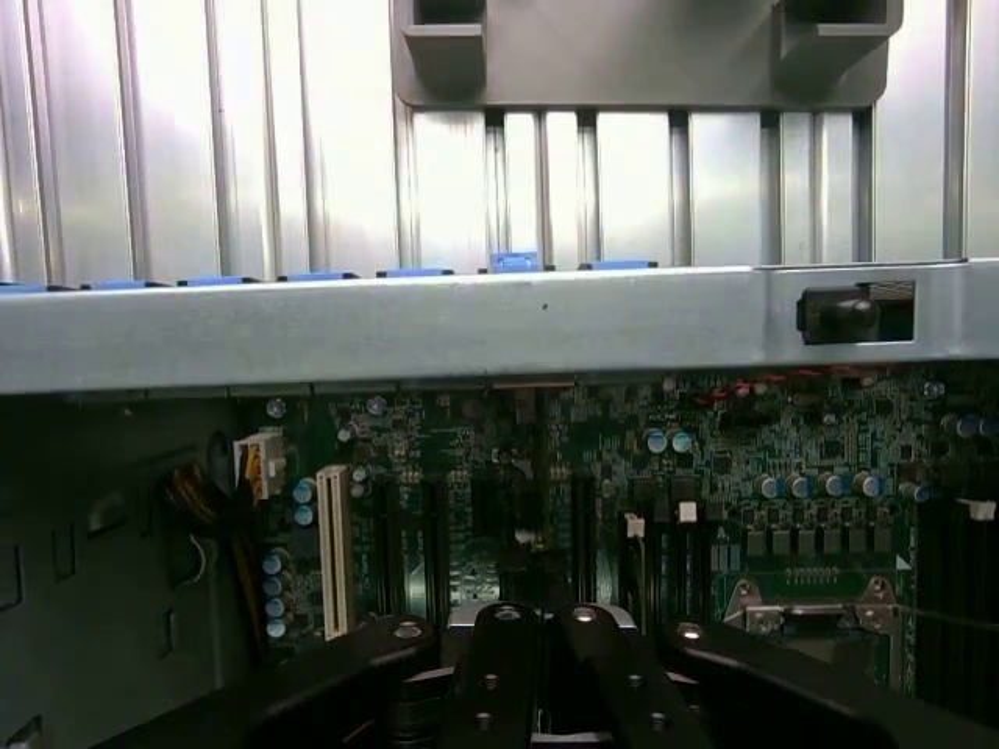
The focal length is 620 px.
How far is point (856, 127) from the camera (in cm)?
26.6
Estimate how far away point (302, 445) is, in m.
0.25
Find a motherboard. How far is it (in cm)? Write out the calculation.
Pixel: (751, 500)
Opposite edges: (263, 543), (917, 528)
Size in the image = √((917 − 263)² + (543 − 528)²) = 654 px
Real size ≈ 27.3 cm
Depth = focal length × real size / size in the image = 620 × 27.3 / 654 = 25.9 cm
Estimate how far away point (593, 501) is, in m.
0.25
